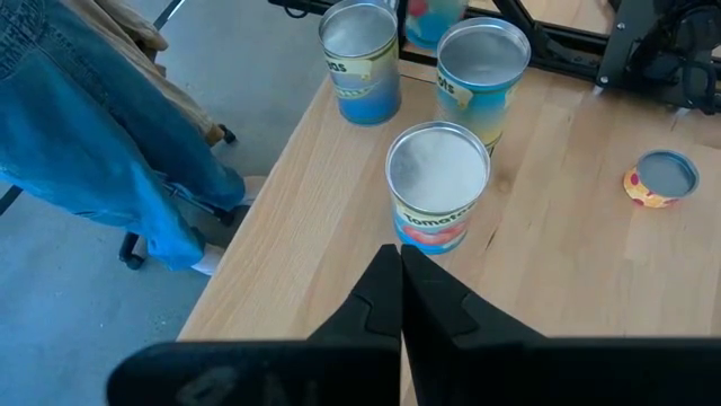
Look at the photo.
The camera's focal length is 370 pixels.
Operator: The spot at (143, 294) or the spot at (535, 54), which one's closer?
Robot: The spot at (535, 54).
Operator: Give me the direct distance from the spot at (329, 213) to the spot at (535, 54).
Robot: Approx. 420 millimetres.
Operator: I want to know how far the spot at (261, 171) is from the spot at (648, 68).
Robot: Approx. 1262 millimetres.
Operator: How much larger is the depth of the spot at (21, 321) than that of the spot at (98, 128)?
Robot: Approx. 670 millimetres.
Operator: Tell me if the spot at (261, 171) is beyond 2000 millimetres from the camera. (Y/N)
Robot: N.
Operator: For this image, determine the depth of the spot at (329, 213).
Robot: Approx. 336 millimetres.
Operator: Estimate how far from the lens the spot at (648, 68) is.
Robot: Approx. 480 millimetres.
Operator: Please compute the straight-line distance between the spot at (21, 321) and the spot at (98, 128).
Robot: Approx. 1198 millimetres.
